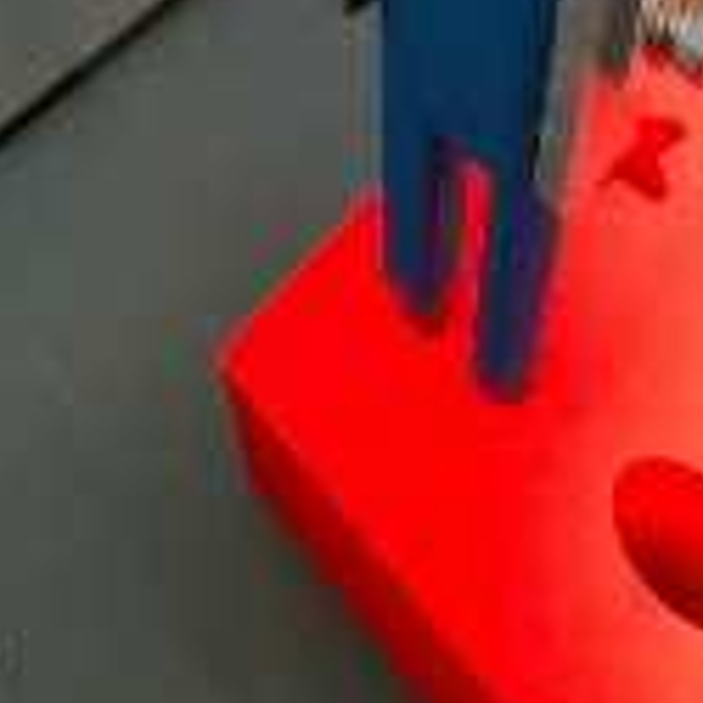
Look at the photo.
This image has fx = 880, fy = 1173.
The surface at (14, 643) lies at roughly 25.3 centimetres from the camera.
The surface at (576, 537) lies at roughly 19.8 centimetres from the camera.
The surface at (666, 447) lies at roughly 20.5 centimetres from the camera.
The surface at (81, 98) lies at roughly 34.5 centimetres from the camera.
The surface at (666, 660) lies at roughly 18.5 centimetres from the camera.
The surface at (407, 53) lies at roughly 14.8 centimetres from the camera.
